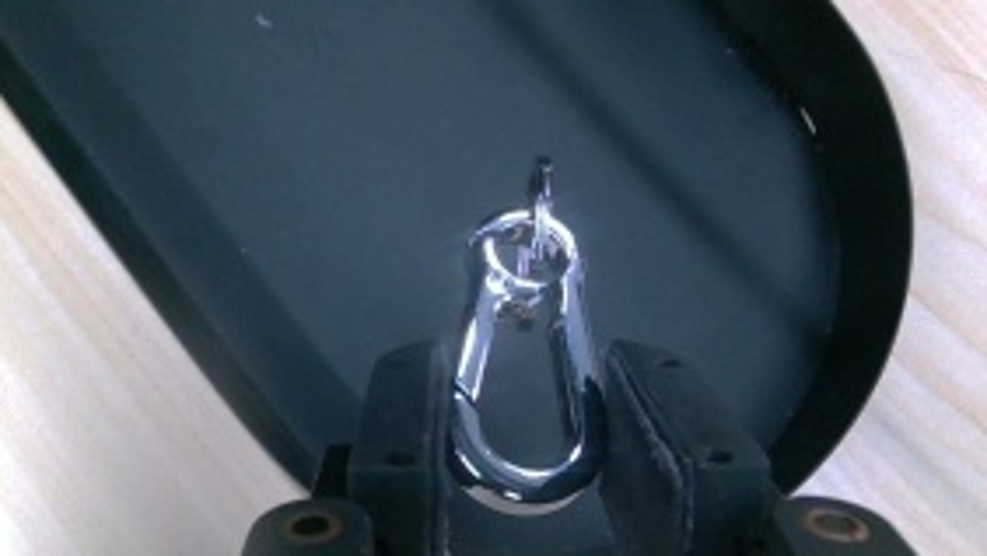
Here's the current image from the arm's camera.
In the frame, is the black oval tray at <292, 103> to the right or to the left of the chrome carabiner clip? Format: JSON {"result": "left"}
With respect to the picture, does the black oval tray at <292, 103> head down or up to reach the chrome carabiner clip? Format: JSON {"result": "down"}
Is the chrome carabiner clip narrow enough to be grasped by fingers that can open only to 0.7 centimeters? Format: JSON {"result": false}
